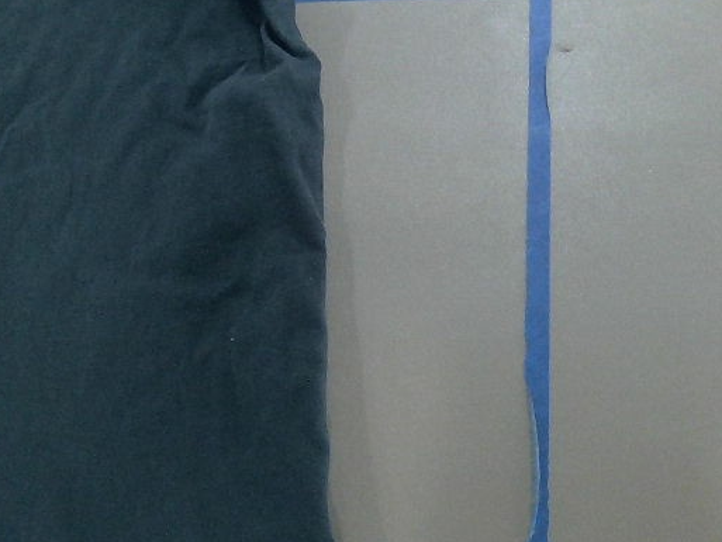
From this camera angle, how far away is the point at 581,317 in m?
0.265

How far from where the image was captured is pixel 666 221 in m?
0.274

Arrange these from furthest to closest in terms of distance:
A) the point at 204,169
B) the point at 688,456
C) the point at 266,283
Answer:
the point at 204,169
the point at 266,283
the point at 688,456

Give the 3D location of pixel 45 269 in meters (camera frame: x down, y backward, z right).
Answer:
(-0.001, -0.301, -0.147)

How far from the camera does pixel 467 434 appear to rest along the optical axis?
0.256 m

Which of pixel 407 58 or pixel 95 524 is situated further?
pixel 407 58

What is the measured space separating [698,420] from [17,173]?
12.75 inches

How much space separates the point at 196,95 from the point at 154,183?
0.050 meters

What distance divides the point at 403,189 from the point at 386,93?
0.051m

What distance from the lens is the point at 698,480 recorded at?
9.50 inches

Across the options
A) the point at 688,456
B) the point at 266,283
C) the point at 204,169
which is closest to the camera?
the point at 688,456

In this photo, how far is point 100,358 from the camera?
283 millimetres

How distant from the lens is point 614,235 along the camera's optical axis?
27.4cm

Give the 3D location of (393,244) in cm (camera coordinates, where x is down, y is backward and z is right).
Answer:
(-1.2, -28.6, 1.4)

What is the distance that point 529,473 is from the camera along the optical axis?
0.817ft

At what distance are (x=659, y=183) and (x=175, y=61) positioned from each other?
23.7 centimetres

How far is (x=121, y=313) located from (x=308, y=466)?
4.36 inches

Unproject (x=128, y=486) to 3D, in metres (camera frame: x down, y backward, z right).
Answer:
(0.088, -0.263, -0.095)

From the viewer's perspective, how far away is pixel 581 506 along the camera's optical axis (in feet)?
0.798

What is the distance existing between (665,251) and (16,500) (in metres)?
0.288

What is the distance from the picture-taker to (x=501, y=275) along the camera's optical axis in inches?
10.84

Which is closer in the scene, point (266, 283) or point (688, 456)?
point (688, 456)
